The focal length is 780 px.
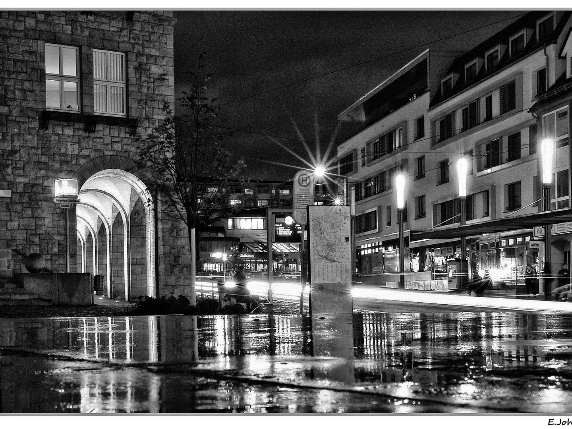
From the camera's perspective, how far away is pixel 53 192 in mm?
21280

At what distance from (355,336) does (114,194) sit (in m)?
18.1

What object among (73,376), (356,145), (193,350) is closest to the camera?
(73,376)

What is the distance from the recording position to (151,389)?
499cm

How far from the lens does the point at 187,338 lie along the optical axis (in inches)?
367

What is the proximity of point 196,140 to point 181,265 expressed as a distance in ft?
16.5

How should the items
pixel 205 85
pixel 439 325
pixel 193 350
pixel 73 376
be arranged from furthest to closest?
pixel 205 85, pixel 439 325, pixel 193 350, pixel 73 376

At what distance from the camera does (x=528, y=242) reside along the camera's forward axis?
115ft

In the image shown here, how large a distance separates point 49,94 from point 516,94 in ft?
89.6

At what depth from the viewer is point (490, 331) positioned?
392 inches

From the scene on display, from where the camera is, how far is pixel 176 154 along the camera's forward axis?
19.3m

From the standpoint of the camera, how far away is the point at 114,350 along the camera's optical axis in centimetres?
775

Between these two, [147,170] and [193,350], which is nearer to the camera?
[193,350]

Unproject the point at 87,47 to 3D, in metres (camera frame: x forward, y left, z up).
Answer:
(21.92, 5.57, 4.67)

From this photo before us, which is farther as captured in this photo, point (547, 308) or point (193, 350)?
point (547, 308)

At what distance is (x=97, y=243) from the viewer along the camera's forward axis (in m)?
34.4

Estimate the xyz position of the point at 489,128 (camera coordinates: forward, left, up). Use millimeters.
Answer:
(44157, -11597, 4899)

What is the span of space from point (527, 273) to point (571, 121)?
28.2ft

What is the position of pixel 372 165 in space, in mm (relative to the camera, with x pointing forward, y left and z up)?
(63797, -7126, 4027)

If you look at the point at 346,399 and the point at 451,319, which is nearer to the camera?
the point at 346,399

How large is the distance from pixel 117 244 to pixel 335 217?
52.9 ft

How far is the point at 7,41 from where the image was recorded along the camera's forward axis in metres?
20.9

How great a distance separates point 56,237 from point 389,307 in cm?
1037
